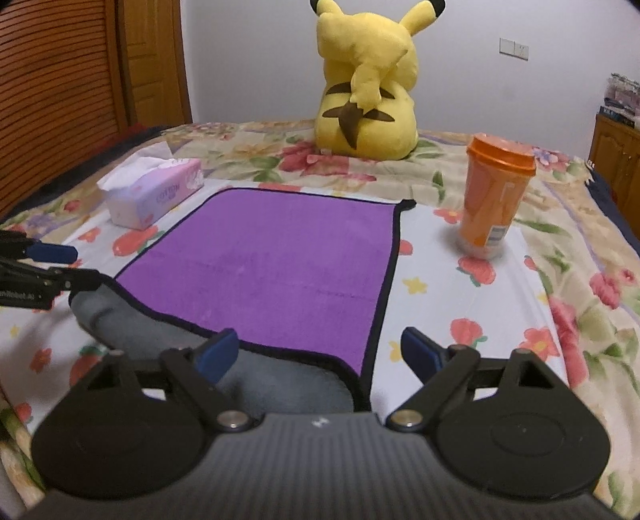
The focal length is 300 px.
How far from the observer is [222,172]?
1.958 ft

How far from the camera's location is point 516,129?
1244mm

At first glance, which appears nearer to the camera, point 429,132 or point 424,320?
point 424,320

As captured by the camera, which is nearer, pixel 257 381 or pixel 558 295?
pixel 257 381

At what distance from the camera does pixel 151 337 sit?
0.674ft

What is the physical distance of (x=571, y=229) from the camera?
40.0 centimetres

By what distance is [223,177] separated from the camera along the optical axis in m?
0.571

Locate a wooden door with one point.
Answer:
(60, 92)

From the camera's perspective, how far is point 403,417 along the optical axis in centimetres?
5.6

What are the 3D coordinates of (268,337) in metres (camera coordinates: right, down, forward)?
(-0.044, 0.061, 0.234)

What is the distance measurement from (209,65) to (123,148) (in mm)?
1210

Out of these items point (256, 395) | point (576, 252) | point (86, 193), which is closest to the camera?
point (256, 395)

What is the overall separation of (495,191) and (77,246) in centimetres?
57.0

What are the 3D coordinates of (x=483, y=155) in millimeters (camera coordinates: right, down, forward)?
(161, -108, 252)

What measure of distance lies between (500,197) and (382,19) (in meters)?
0.524

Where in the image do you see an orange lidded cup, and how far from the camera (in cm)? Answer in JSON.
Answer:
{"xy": [494, 196], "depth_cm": 26.6}

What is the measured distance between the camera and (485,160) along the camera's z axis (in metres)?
0.252

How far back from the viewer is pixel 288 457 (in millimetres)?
45
